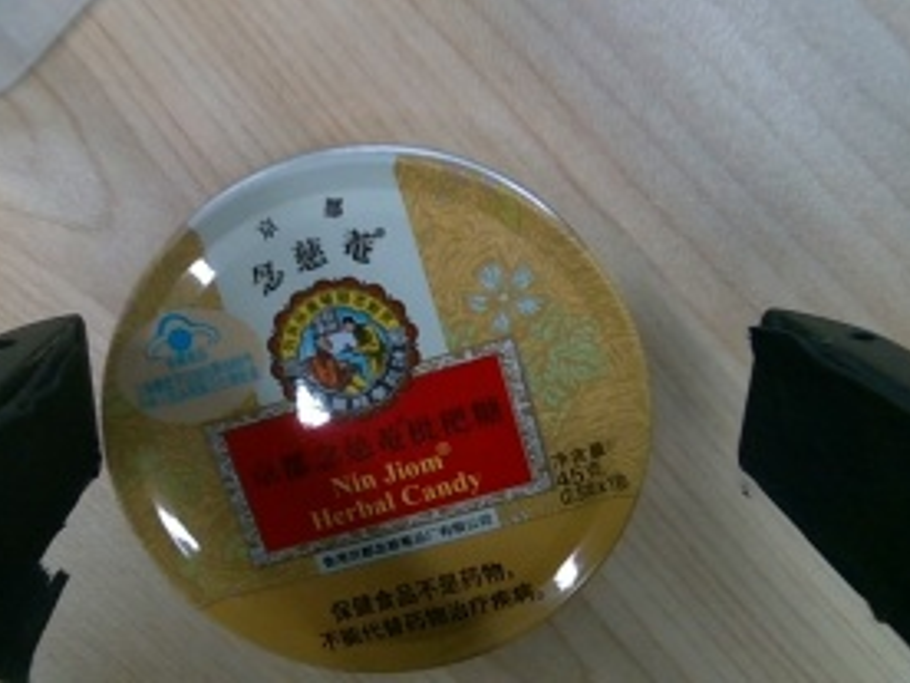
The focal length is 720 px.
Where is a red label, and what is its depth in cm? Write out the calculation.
Position in the image: (341, 476)
Opposite edges: (245, 496), (518, 418)
Size in pixels = √((518 - 245)² + (496 - 418)²) = 284 px
True size ≈ 3.7 cm
Depth = focal length · true size / size in pixels = 720 · 3.7 / 284 = 9.4 cm
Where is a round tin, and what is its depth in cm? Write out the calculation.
Position in the image: (377, 400)
Opposite edges: (189, 222), (564, 598)
Size in pixels = √((564 - 189)² + (598 - 222)²) = 531 px
True size ≈ 6.9 cm
Depth = focal length · true size / size in pixels = 720 · 6.9 / 531 = 9.4 cm
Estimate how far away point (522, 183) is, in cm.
10.6
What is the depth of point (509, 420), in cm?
9.0
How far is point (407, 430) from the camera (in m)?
0.091
